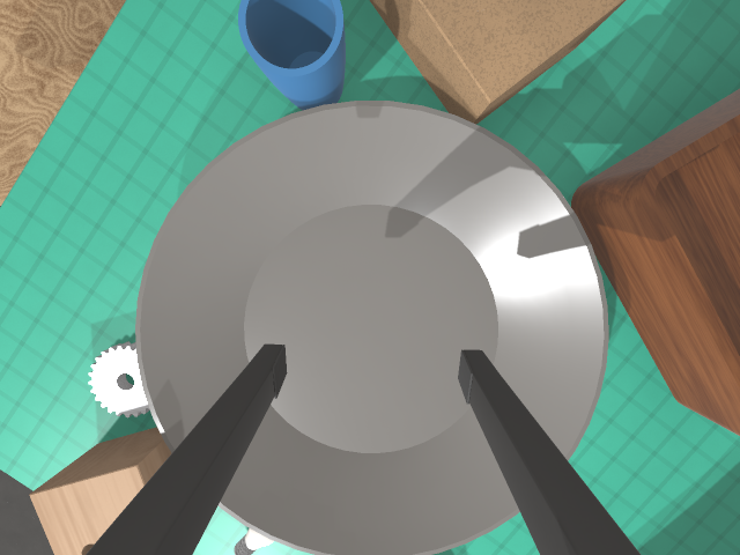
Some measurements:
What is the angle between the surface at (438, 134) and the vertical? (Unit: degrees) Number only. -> 57
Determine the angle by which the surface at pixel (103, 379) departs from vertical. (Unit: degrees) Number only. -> 90
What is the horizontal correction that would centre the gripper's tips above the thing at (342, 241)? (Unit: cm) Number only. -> 1.0
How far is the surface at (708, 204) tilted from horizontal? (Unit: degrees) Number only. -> 0
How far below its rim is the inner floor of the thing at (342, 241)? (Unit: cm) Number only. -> 3.0
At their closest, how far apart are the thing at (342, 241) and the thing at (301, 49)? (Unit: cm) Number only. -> 0.4
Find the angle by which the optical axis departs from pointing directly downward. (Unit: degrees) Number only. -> 6
